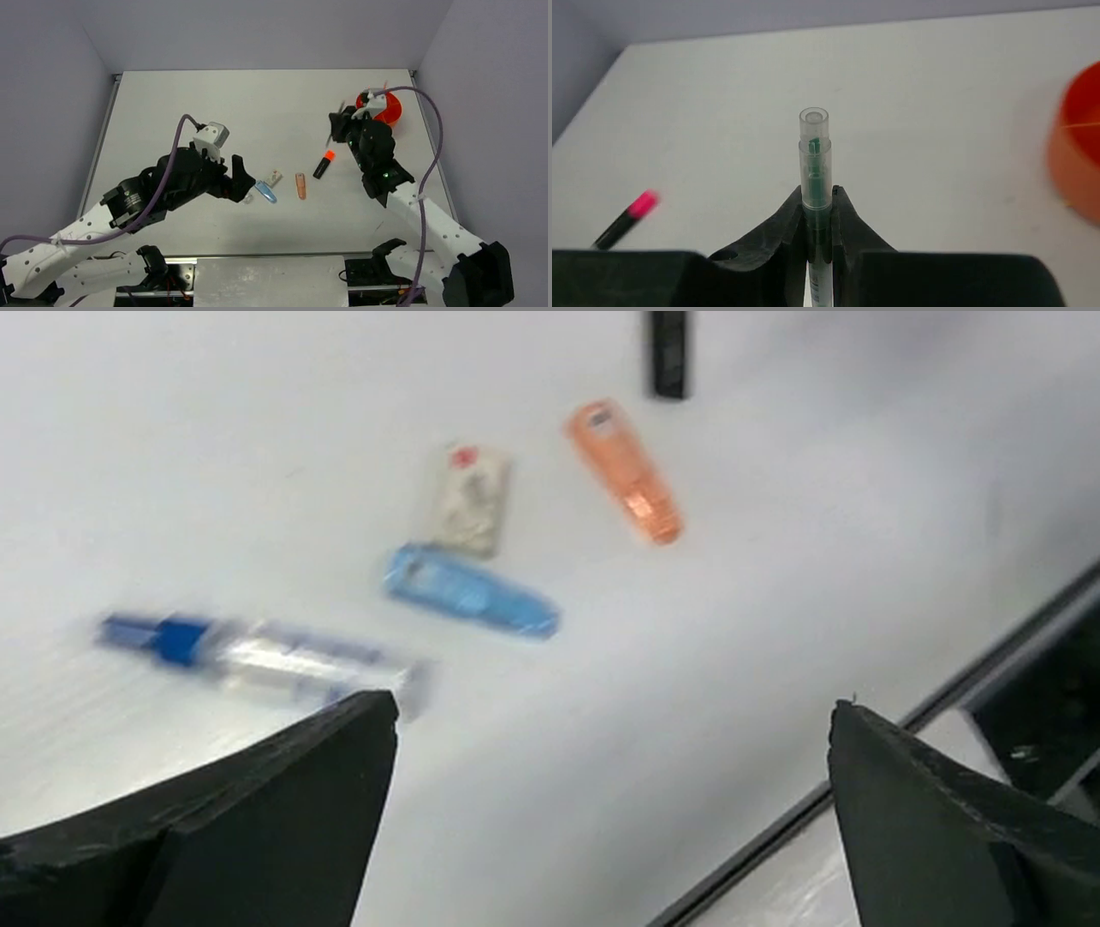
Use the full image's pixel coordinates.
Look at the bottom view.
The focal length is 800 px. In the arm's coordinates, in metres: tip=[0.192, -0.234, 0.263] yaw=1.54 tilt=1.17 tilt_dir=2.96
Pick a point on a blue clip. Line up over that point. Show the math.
Blue clip: at (470, 589)
Spot straight below the gripper: (445, 786)
Error right in the picture ≈ 0.004 m
Error up in the picture ≈ 0.093 m
Picture right, in the arm's axes = (cos(yaw), sin(yaw)) = (cos(1.54), sin(1.54)) = (0.031, 1.000)
Picture up, in the arm's axes = (-sin(yaw), cos(yaw)) = (-1.000, 0.031)
Move = error right * picture right + error up * picture up = 0.004 * (0.031, 1.000) + 0.093 * (-1.000, 0.031) = (-0.093, 0.007) m
Goal = tip + move = (0.192, -0.234) + (-0.093, 0.007) = (0.099, -0.227) m
Distance to move = sqrt((-0.093)^2 + 0.007^2) = 0.093 m
Lined up already (within 0.02 m)? 0.093 >= 0.02, so no
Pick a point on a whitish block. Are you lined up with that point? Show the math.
Whitish block: at (470, 499)
Spot straight below the gripper: (445, 786)
Error right in the picture ≈ 0.001 m
Error up in the picture ≈ 0.138 m
Picture right, in the arm's axes = (cos(yaw), sin(yaw)) = (cos(1.54), sin(1.54)) = (0.031, 1.000)
Picture up, in the arm's axes = (-sin(yaw), cos(yaw)) = (-1.000, 0.031)
Move = error right * picture right + error up * picture up = 0.001 * (0.031, 1.000) + 0.138 * (-1.000, 0.031) = (-0.138, 0.005) m
Goal = tip + move = (0.192, -0.234) + (-0.138, 0.005) = (0.054, -0.229) m
Distance to move = sqrt((-0.138)^2 + 0.005^2) = 0.138 m
Lined up (within 0.02 m)? 0.138 >= 0.02, so no
